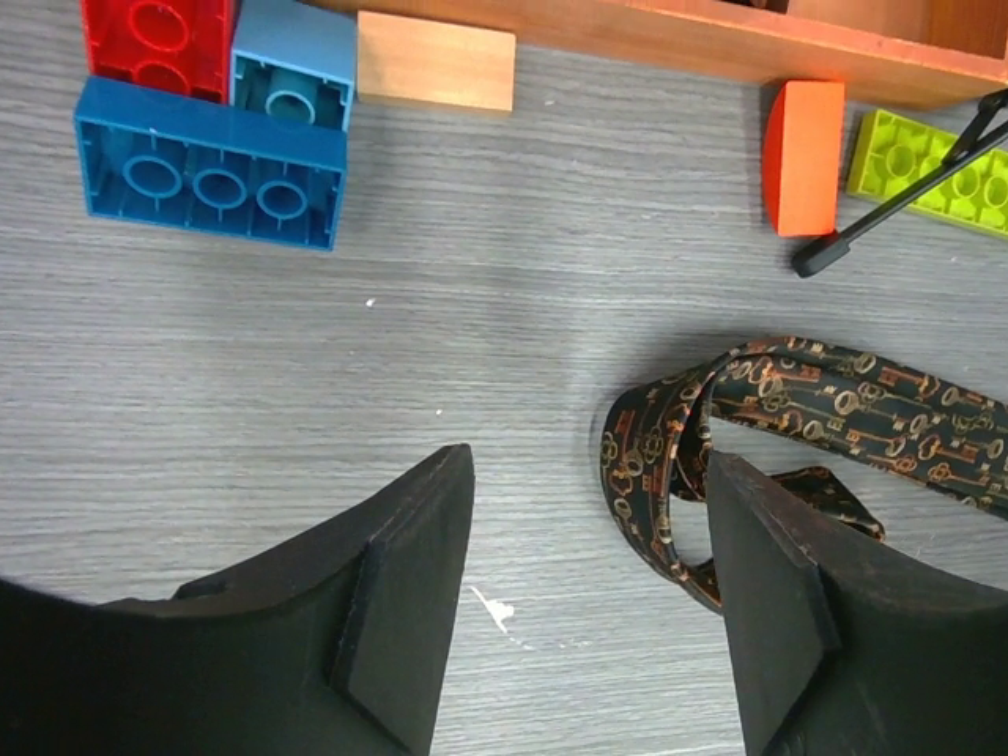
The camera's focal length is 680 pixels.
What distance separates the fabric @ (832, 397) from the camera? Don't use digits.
Eleven inches.

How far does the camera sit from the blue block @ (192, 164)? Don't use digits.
Seven inches.

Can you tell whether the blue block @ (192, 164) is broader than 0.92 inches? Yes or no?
Yes.

